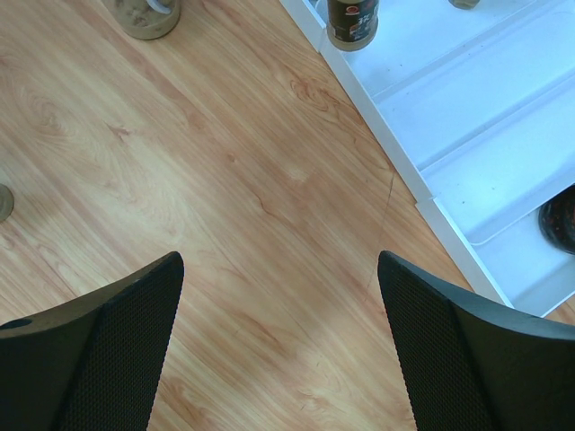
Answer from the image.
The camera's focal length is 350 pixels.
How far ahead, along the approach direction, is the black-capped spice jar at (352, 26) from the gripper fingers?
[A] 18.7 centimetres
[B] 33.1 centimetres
[A]
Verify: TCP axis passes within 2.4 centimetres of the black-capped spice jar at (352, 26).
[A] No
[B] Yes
[A]
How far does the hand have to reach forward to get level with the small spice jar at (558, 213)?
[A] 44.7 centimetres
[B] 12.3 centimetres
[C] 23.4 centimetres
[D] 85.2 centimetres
[B]
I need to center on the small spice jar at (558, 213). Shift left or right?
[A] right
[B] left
[A]
